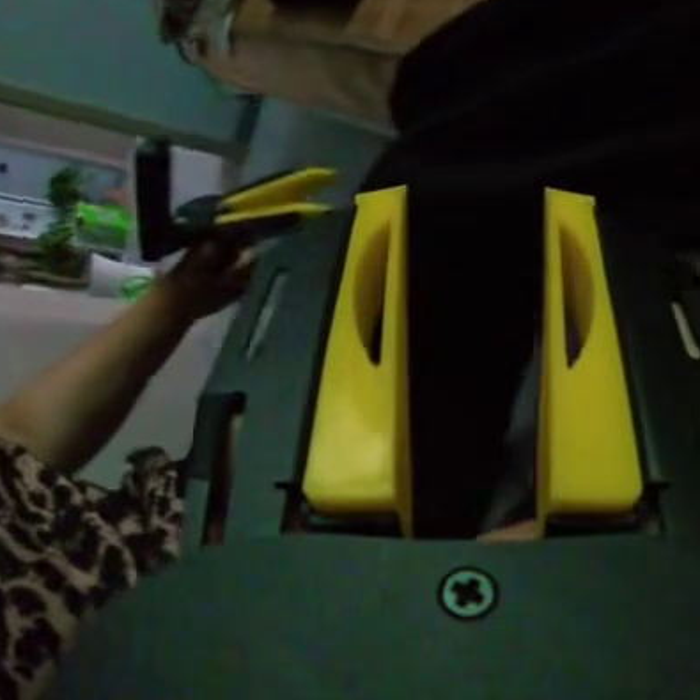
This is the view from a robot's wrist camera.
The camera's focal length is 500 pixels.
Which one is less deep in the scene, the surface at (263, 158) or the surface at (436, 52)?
The surface at (436, 52)
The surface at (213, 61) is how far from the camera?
106.9 centimeters
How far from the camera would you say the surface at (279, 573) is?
5.9 centimeters
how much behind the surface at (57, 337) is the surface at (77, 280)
116.0 centimeters
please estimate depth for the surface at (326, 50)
52.6 centimeters
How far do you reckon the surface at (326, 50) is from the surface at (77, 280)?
334.0 centimeters
